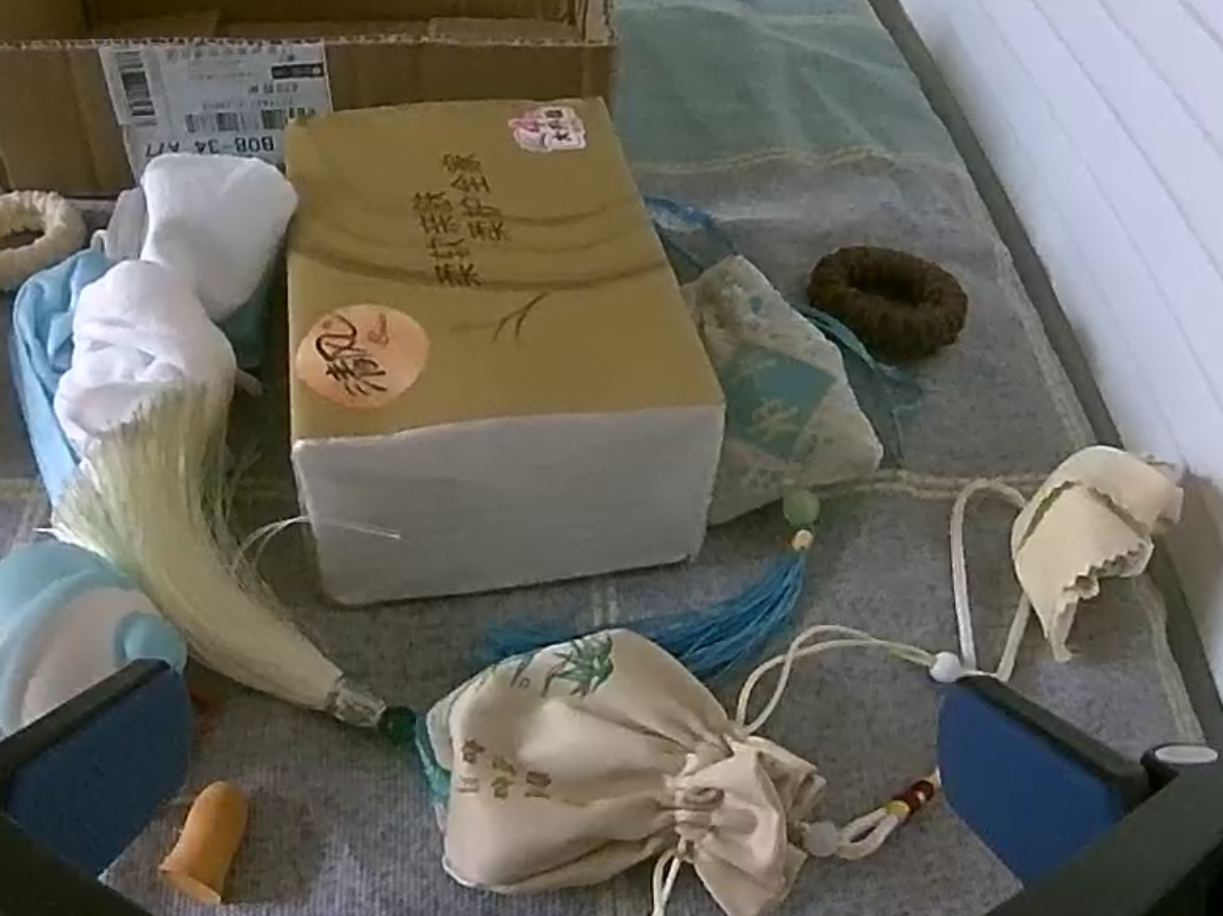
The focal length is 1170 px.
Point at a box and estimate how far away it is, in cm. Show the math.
Location: (499, 377)
Edges: (290, 363), (692, 322)
Apparent size = sqrt((692 - 290)**2 + (363 - 322)**2) = 404 px
Real size ~ 9.3 cm
Distance from the camera = focal length * real size / apparent size = 1170 * 9.3 / 404 = 26.9 cm
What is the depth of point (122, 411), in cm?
24.9
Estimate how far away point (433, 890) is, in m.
0.232
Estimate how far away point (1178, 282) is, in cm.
31.5
